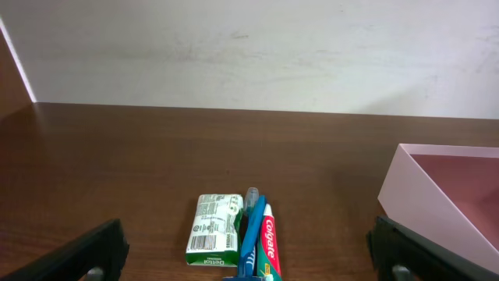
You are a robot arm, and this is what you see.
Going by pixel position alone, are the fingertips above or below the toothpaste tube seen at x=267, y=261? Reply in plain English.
In the photo, the fingertips are above the toothpaste tube seen at x=267, y=261.
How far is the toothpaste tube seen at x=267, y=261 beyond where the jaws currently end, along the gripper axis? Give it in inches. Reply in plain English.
The approach-axis offset between the TCP and the toothpaste tube seen at x=267, y=261 is 4.0 inches.
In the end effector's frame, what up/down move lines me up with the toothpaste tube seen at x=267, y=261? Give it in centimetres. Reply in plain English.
For the arm to point straight at the toothpaste tube seen at x=267, y=261, its up/down shift in the gripper frame is 14.4 centimetres down.
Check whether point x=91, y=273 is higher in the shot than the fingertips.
No.
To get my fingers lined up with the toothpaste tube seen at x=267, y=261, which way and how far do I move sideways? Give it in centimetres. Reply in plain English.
The TCP must translate sideways to align with the toothpaste tube seen at x=267, y=261, by 1.7 centimetres right.
